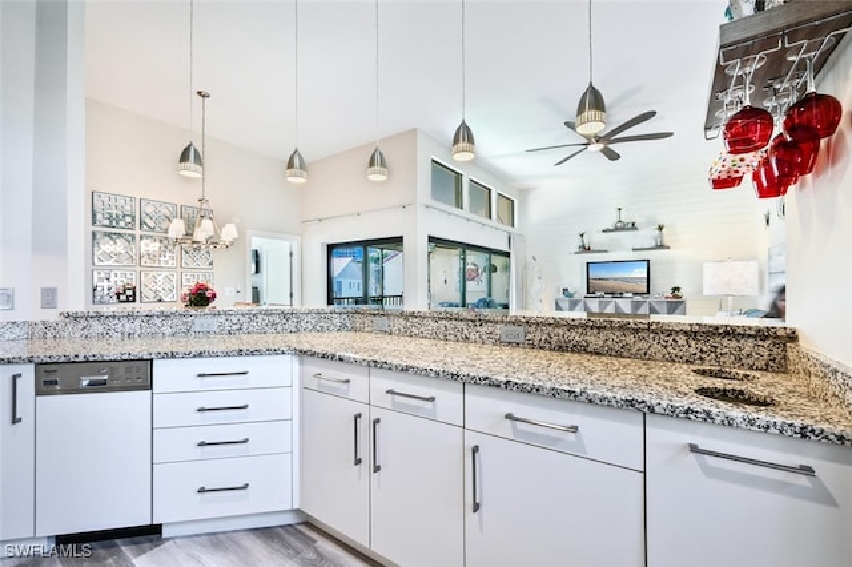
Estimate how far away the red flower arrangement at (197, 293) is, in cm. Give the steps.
Edges: (181, 295), (217, 295)
Actual span ≈ 23.8 cm
Span in the image = 217 - 181 = 36 px
Focal length ≈ 370 px
Distance from the camera = focal length × actual span / span in the image = 370 × 23.8 / 36 = 244.6 cm
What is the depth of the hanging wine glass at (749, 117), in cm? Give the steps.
Edges: (752, 67), (733, 154)
Actual span ≈ 23.0 cm
Span in the image = √((752 - 733)² + (154 - 67)²) = 89 px
Distance from the camera = focal length × actual span / span in the image = 370 × 23.0 / 89 = 95.6 cm
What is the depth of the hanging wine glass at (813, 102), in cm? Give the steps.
Edges: (813, 58), (785, 131)
Actual span ≈ 18.8 cm
Span in the image = √((813 - 785)² + (131 - 58)²) = 78 px
Distance from the camera = focal length × actual span / span in the image = 370 × 18.8 / 78 = 89.2 cm
